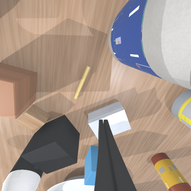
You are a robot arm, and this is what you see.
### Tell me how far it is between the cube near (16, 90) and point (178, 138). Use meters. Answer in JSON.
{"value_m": 0.316}

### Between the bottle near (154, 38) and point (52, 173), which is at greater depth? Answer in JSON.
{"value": "point (52, 173)"}

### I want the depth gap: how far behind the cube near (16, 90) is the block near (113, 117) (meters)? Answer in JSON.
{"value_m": 0.046}

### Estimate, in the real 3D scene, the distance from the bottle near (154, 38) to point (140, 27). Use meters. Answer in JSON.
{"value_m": 0.013}

